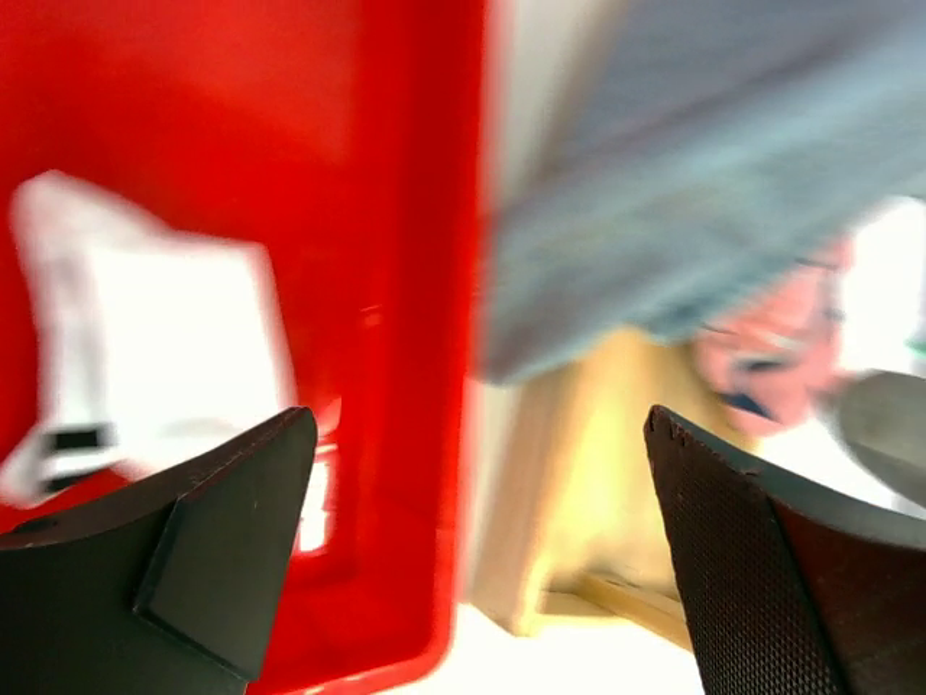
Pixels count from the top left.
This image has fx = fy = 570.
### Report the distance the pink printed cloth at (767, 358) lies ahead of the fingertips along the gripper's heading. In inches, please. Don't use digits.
Seven inches.

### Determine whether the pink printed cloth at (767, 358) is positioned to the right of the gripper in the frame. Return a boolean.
True

